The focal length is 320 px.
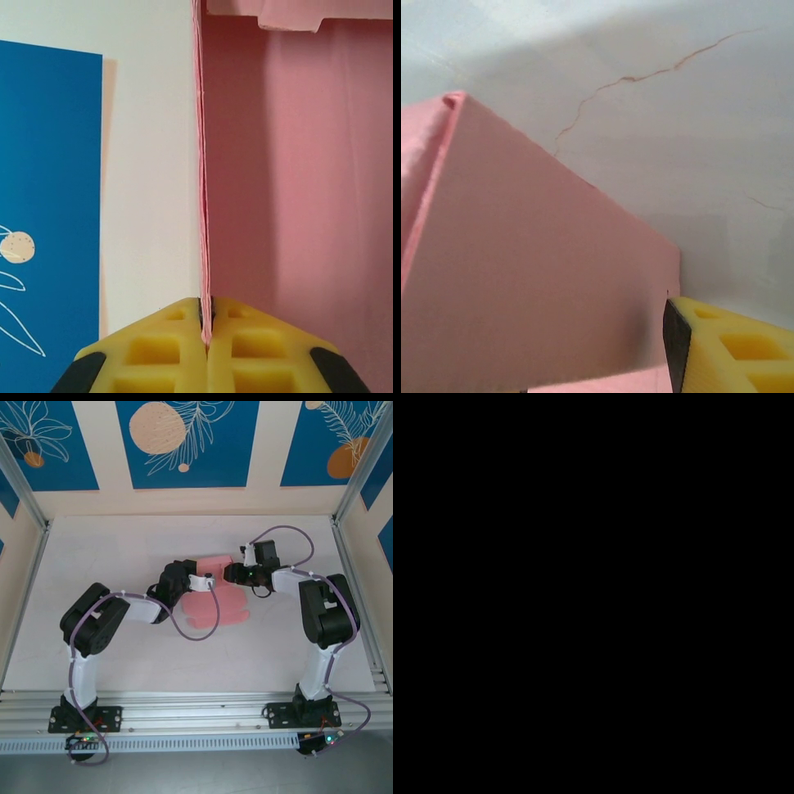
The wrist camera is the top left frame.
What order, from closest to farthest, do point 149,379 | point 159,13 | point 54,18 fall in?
point 149,379, point 54,18, point 159,13

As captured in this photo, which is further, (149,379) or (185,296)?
(185,296)

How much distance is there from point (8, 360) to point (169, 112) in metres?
0.34

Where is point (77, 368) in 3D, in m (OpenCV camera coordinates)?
(-0.022, 0.032, 0.061)

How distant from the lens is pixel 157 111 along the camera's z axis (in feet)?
1.33

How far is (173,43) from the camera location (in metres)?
0.41

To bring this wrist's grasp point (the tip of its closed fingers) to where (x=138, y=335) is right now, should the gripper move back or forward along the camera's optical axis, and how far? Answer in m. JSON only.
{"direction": "back", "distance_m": 0.020}

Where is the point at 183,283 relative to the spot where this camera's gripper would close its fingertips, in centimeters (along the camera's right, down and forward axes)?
(-2.1, 7.8, 32.6)

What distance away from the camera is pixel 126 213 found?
15.67 inches

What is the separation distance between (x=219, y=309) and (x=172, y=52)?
1.265ft

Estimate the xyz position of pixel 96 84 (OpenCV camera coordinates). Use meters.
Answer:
(-0.118, -0.133, 0.384)

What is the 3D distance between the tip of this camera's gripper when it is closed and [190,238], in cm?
32.7

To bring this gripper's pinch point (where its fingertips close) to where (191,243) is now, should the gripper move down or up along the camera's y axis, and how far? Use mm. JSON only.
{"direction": "down", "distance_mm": 27}

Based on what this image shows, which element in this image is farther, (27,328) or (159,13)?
(159,13)

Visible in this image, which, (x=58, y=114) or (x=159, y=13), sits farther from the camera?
(x=159, y=13)

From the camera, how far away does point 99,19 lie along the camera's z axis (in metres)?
0.38

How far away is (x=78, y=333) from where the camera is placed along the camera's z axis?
0.39 meters

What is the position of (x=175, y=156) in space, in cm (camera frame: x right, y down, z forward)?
(-2.6, -5.0, 41.2)

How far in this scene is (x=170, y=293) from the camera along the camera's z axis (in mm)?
416

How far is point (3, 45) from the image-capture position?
1.164ft

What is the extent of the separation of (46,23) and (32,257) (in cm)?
26.7

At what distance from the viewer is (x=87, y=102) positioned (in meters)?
0.38

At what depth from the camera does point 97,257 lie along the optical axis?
0.39m

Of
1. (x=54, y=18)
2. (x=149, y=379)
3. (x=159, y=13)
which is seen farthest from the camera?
(x=159, y=13)

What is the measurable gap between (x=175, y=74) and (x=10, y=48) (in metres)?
0.19

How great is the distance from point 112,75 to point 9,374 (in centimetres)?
36.5

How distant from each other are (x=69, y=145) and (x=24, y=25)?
5.52 inches
